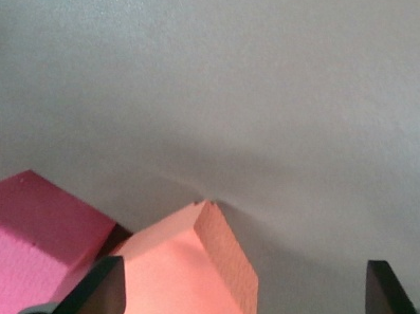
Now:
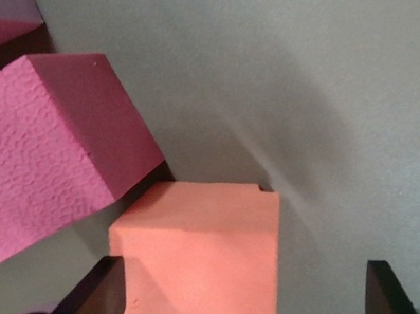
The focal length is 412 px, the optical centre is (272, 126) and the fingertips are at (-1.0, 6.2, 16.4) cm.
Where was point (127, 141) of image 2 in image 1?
[71, 222]
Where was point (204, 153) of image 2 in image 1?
[143, 201]
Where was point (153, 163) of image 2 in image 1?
[105, 229]
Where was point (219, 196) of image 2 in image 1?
[162, 225]
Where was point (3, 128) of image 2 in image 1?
out of view
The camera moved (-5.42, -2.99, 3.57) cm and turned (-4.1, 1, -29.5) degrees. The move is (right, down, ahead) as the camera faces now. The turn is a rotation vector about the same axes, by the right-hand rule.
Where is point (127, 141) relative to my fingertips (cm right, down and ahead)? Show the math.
Same point in image 1: (71, 222)
Lens distortion: small
With the camera's turn undone = (71, 222) rotated by (4.1, -1, 29.5) degrees = (49, 80)
Shift in x = 49 - 127 = -78 px
Pixels from centre = 49 - 272 = -223 px
Depth = (focal length * move right - pixels from centre * move ahead) / shift = (412 * (-5.42) - (-223) * 3.57) / (-78) = (-2233.04 - (-796.11)) / (-78) = -1436.93 / (-78) = 18.4 cm
Right of the camera = (x - centre x) * depth / focal length = (127 - 272) * 18.4 / 412 = -6.5 cm
Down from the camera = (y - centre y) * depth / focal length = (141 - 126) * 18.4 / 412 = 0.7 cm
From the fingertips = (right, down, depth) - fingertips = (-6.5, 0.7, 18.4) - (-1.0, 6.2, 16.4) = (-5.5, -5.5, 2.0) cm
Would closing now pinch that exact spot? no
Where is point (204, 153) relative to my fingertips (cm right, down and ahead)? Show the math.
Same point in image 1: (143, 201)
Lens distortion: small
With the camera's turn undone = (143, 201) rotated by (4.1, -1, 29.5) degrees = (123, 98)
Shift in x = 123 - 204 = -81 px
Pixels from centre = 123 - 272 = -149 px
Depth = (focal length * move right - pixels from centre * move ahead) / shift = (412 * (-5.42) - (-149) * 3.57) / (-81) = (-2233.04 - (-531.93)) / (-81) = -1701.11 / (-81) = 21.0 cm
Right of the camera = (x - centre x) * depth / focal length = (204 - 272) * 21.0 / 412 = -3.5 cm
Down from the camera = (y - centre y) * depth / focal length = (153 - 126) * 21.0 / 412 = 1.4 cm
From the fingertips = (right, down, depth) - fingertips = (-3.5, 1.4, 21.0) - (-1.0, 6.2, 16.4) = (-2.5, -4.8, 4.6) cm
Would closing now pinch that exact spot? no
